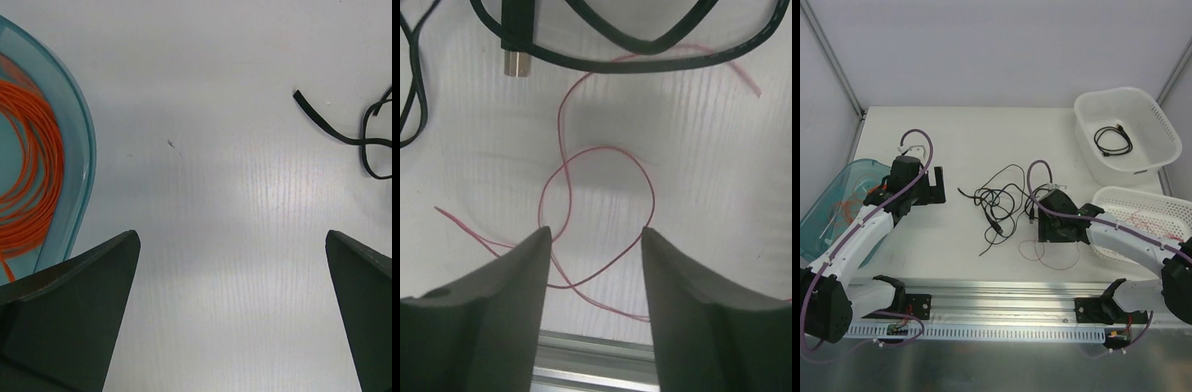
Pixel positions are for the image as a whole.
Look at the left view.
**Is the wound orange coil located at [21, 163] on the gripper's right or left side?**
left

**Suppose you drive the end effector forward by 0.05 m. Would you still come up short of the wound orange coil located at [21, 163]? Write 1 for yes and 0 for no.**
1

